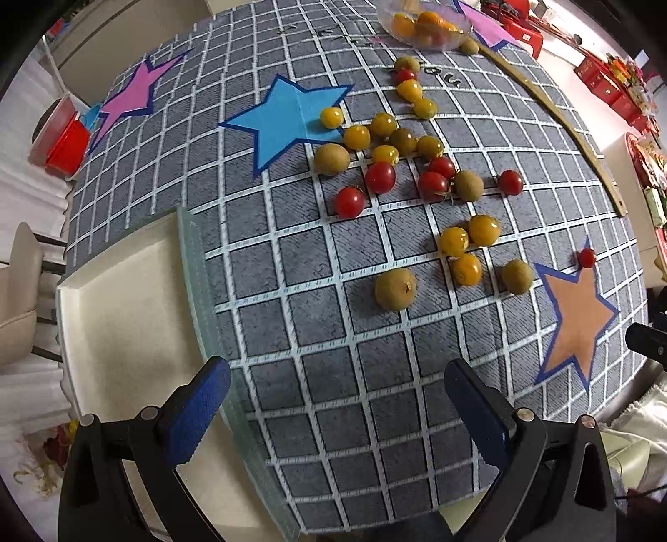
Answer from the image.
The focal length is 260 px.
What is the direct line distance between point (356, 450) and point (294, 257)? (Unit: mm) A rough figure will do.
151 millimeters

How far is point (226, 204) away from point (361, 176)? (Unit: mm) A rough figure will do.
110 millimeters

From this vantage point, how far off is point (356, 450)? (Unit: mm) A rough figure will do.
161 millimeters

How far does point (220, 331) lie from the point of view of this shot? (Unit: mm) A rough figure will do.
175 millimeters

